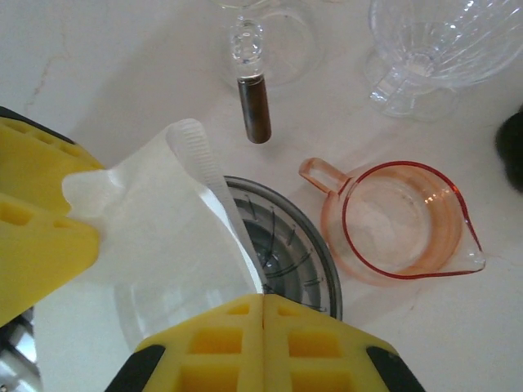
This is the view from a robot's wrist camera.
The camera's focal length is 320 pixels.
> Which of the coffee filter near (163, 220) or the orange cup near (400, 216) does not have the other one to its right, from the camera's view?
The orange cup.
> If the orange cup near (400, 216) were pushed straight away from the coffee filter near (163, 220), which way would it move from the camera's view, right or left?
Right.
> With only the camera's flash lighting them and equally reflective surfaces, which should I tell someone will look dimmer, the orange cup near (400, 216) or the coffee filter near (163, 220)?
The orange cup.
